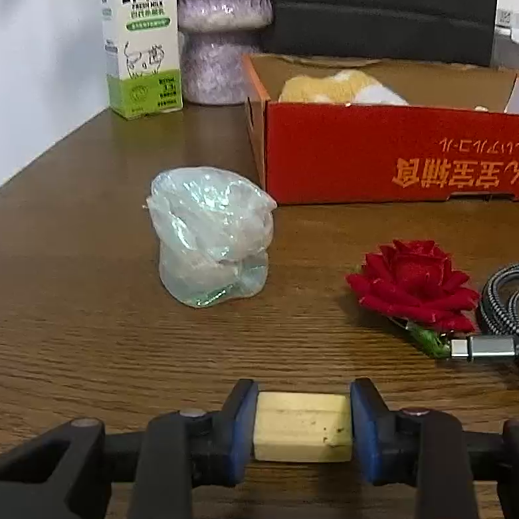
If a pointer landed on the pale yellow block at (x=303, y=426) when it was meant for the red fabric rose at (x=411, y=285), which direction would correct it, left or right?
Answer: right
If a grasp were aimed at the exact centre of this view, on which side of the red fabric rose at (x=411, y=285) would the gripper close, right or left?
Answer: left
